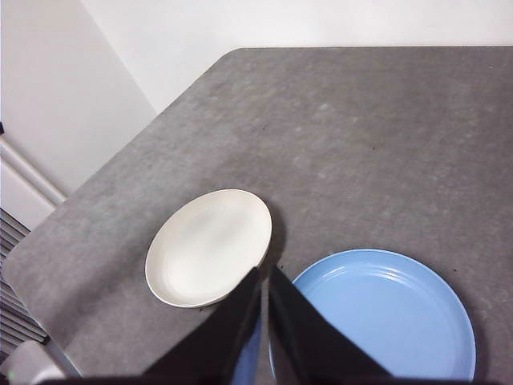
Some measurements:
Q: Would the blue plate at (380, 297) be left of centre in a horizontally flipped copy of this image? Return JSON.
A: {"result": "yes"}
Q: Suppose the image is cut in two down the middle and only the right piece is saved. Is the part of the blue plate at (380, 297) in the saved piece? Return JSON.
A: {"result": "yes"}
